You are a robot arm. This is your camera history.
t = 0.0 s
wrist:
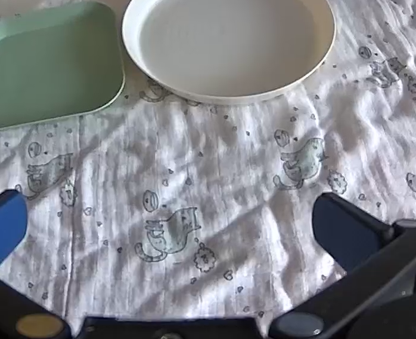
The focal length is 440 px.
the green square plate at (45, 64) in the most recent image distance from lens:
38 cm
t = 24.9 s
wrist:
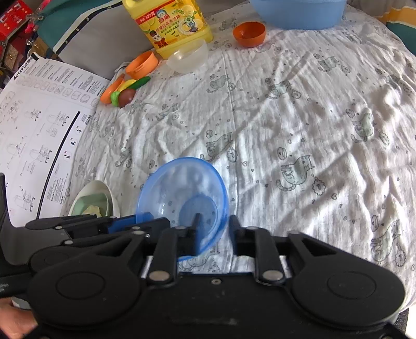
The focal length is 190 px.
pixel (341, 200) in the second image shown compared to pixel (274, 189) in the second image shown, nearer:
pixel (341, 200) in the second image shown
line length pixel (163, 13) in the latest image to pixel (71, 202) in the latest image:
49 cm
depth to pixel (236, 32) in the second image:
31 cm
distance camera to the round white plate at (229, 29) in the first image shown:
39 cm
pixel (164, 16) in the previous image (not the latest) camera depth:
41 cm
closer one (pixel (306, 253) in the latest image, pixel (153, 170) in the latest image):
pixel (306, 253) in the latest image
